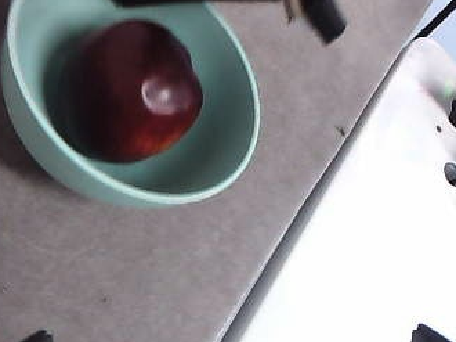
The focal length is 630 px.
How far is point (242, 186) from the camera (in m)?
0.367
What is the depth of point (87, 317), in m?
0.293
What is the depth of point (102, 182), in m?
0.255
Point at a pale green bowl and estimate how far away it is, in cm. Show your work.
Position in the image: (60, 3)
Endpoints: (2, 77), (253, 77)
Span in the image = 253 − 2 = 251 px
True span ≈ 11.8 cm
Depth = focal length × true span ÷ span in the image = 630 × 11.8 ÷ 251 = 29.6 cm
